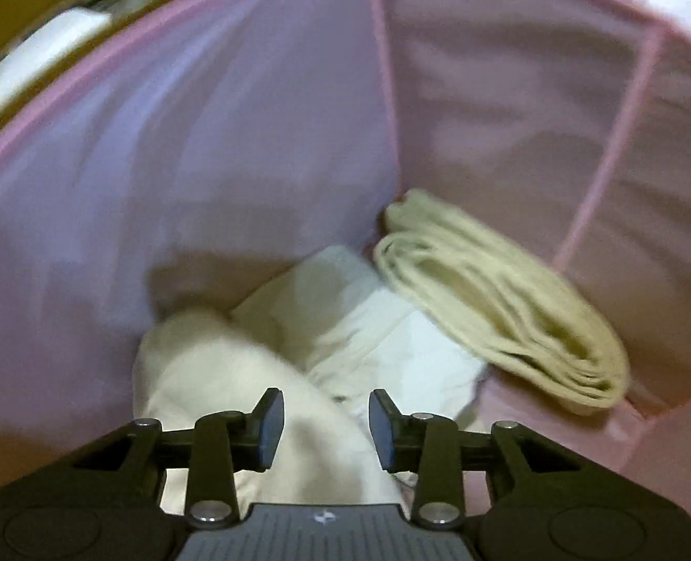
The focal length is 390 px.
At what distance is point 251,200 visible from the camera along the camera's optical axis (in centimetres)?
14.4

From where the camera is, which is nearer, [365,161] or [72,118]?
[72,118]

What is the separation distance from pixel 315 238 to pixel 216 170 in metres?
0.078

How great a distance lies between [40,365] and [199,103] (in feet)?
0.353

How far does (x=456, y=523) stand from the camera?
52mm

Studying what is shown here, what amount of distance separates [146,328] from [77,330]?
1.35 inches

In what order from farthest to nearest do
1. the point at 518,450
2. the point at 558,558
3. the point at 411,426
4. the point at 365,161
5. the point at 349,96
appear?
the point at 365,161
the point at 349,96
the point at 411,426
the point at 518,450
the point at 558,558

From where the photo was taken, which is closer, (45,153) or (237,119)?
(45,153)

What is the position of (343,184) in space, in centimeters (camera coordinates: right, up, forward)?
(-0.1, 4.5, 17.8)

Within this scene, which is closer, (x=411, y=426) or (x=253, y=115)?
(x=411, y=426)

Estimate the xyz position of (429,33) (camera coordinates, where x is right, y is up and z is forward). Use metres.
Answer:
(0.035, 0.103, 0.134)

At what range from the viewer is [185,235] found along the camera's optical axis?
0.435 feet

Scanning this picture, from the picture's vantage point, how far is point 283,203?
158mm

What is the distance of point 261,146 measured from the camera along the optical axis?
0.419ft

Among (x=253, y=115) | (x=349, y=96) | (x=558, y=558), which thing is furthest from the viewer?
(x=349, y=96)

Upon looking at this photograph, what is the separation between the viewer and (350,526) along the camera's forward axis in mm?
52

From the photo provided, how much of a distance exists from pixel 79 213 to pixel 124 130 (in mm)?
28

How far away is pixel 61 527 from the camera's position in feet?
0.128

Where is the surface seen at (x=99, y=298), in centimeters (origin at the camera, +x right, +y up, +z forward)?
(-8.7, -0.5, 11.7)

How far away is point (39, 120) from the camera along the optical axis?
0.068 m

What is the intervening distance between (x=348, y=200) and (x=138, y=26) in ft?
0.426

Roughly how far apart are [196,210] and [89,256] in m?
0.041

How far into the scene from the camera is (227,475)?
0.063m
